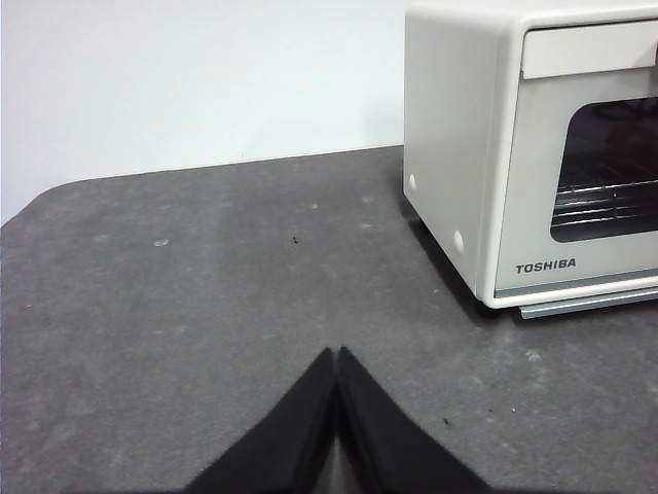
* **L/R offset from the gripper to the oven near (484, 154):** 3 inches to the right.
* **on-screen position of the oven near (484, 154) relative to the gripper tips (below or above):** Above.
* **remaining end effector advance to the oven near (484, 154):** 7 inches.
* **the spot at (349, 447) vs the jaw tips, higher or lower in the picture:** Lower.
